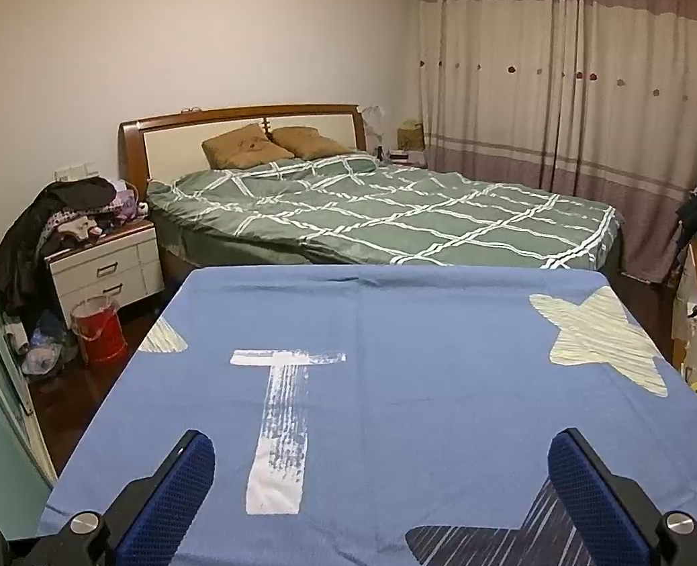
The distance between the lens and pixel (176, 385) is 1.2 ft.
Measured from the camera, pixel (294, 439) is 1.0 ft away.
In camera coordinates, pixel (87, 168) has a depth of 6.2 ft.
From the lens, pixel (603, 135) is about 8.2 ft away.
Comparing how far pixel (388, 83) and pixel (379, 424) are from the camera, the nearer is pixel (379, 424).
